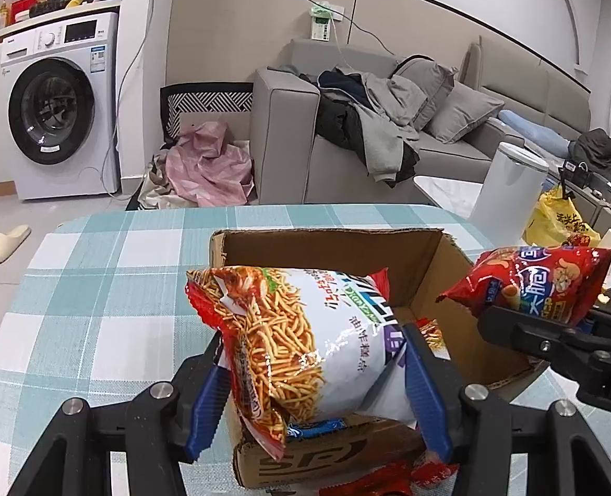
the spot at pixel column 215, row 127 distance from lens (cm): 214
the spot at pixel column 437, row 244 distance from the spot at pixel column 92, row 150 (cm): 168
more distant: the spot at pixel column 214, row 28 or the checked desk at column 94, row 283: spot at pixel column 214, row 28
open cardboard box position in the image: column 433, row 257
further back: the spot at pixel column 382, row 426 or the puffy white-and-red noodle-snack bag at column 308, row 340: spot at pixel column 382, row 426
